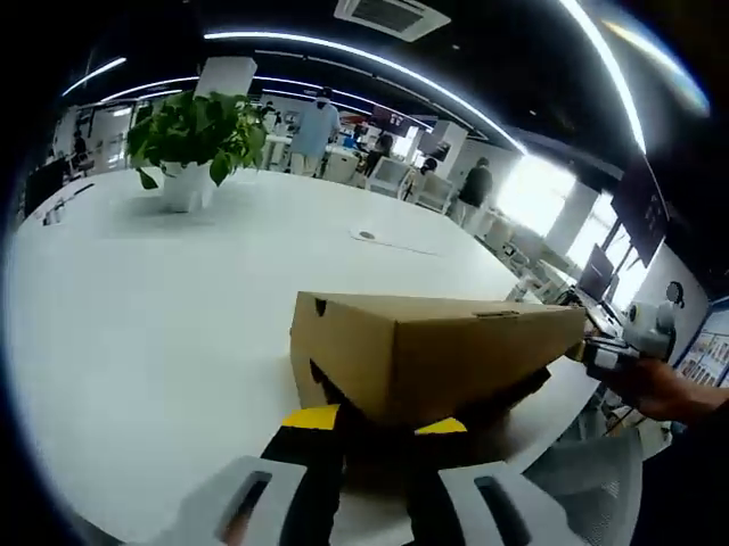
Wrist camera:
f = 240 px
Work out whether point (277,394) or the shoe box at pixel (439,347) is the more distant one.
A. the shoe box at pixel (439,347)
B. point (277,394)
B
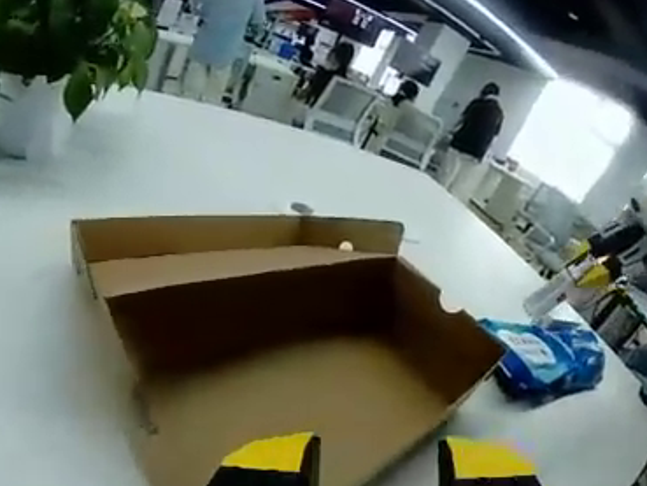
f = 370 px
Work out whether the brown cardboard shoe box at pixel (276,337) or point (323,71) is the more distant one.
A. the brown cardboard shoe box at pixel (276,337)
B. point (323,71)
B
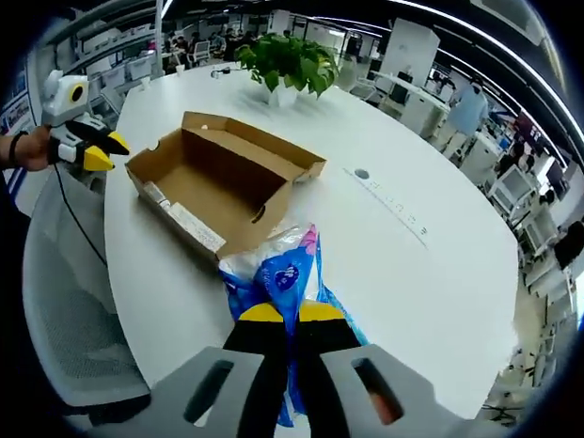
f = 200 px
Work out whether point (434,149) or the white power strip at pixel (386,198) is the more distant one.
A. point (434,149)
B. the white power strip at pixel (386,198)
A
